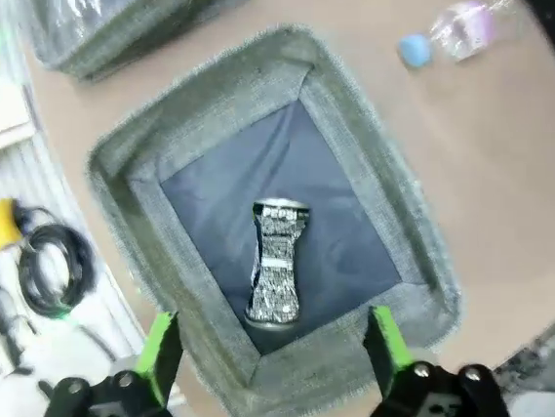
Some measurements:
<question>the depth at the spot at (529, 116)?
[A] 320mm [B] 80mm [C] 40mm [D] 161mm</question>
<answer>A</answer>
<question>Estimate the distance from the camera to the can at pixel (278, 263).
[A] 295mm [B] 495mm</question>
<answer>A</answer>
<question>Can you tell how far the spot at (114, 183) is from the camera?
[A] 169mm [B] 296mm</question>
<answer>B</answer>
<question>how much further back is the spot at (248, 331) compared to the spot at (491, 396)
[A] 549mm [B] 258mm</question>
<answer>B</answer>
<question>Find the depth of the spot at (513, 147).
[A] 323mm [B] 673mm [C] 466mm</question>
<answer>A</answer>
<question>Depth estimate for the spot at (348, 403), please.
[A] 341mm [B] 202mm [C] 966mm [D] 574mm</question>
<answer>A</answer>
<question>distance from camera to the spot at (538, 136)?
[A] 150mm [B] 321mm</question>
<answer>B</answer>
